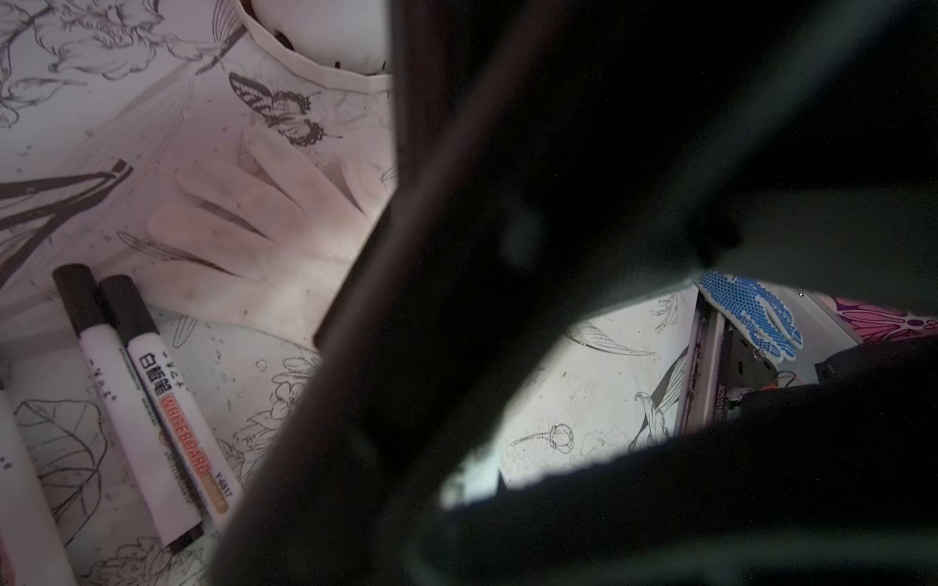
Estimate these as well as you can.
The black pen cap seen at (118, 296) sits 0.17 m from the camera.
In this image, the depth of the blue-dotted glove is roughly 0.40 m.
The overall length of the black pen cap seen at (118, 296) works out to 0.03 m.
